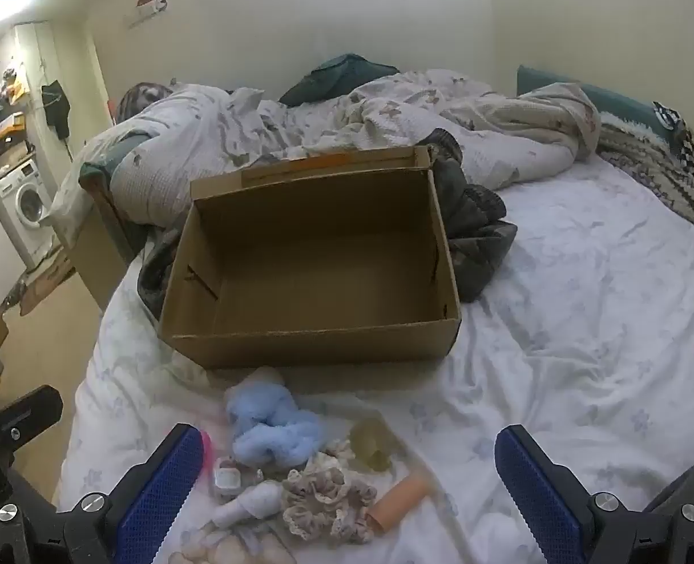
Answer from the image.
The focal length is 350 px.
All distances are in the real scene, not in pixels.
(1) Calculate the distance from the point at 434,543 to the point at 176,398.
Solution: Roughly 30.2 centimetres
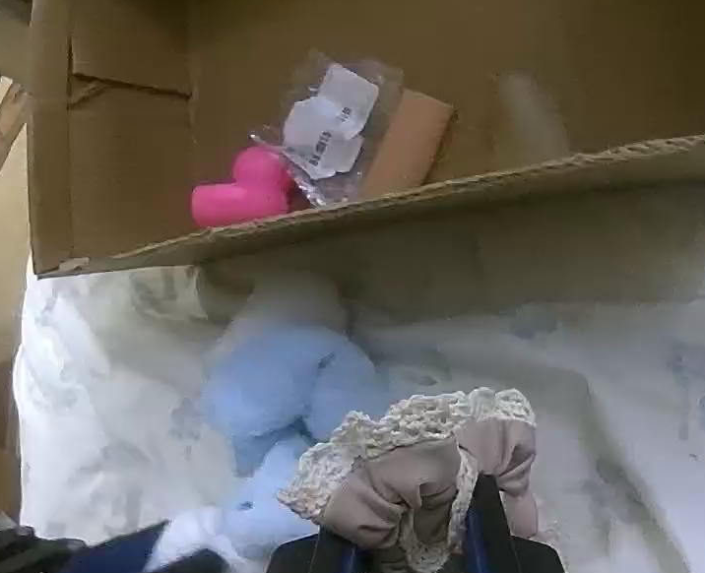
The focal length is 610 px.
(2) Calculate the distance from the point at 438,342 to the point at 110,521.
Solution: Roughly 22.2 centimetres
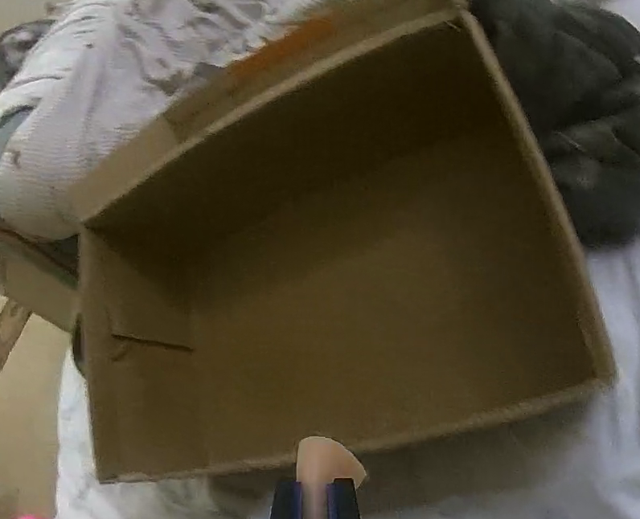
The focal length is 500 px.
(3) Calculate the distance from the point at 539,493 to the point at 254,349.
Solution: Roughly 21.7 centimetres
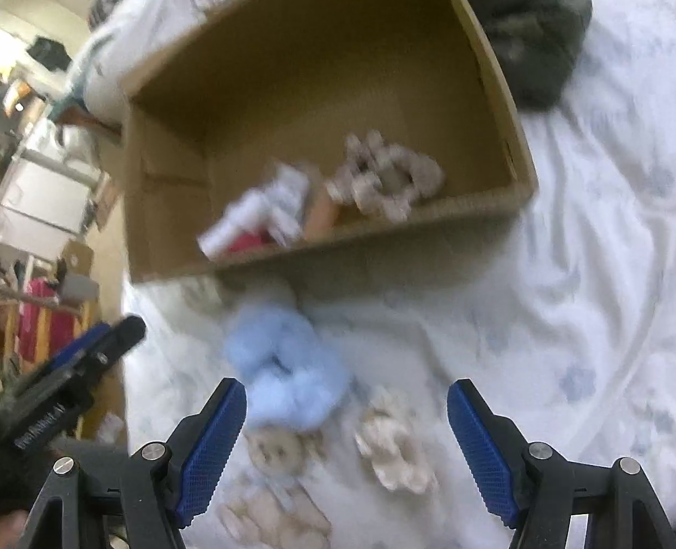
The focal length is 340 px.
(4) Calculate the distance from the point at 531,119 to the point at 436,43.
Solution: Roughly 9.5 centimetres
